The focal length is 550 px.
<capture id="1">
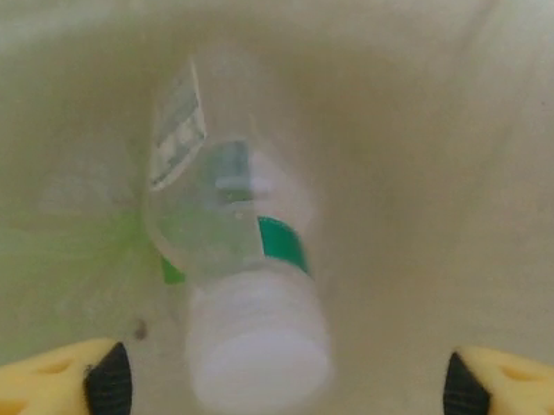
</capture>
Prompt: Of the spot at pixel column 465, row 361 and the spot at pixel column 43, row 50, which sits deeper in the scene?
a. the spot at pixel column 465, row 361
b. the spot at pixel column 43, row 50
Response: b

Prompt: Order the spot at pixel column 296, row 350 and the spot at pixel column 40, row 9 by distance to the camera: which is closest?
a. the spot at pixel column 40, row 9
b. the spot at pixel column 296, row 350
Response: b

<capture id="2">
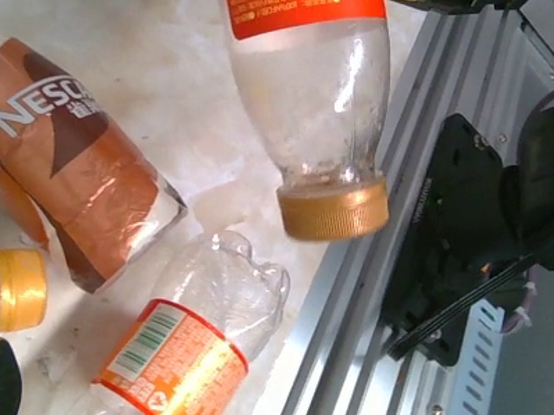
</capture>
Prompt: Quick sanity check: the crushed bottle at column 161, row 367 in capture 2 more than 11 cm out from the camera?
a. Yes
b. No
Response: a

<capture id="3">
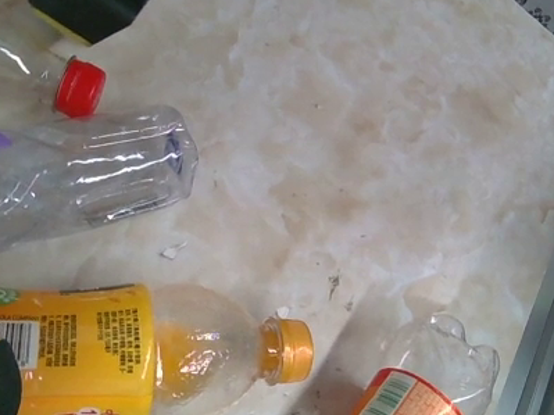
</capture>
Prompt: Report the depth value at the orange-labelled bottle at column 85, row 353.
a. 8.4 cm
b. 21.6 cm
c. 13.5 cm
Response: b

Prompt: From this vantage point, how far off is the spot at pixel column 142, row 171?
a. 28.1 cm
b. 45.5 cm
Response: a

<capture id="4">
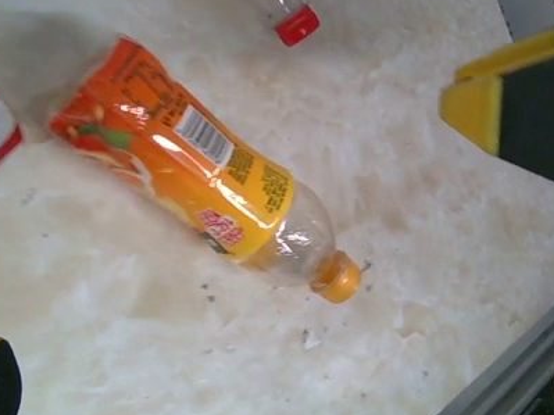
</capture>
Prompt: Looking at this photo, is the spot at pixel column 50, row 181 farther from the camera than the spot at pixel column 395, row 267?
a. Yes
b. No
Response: b

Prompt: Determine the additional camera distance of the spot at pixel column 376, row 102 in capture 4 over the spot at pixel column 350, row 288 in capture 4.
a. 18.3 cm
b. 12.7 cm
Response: b

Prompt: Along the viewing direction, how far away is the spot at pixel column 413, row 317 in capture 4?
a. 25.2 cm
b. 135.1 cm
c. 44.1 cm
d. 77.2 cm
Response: c

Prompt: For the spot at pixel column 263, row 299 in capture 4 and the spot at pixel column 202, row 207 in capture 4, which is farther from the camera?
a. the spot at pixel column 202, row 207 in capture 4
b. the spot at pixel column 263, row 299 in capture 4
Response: b

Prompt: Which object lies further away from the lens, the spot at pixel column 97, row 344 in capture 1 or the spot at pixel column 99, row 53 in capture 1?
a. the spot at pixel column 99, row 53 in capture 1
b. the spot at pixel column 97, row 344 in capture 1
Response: a

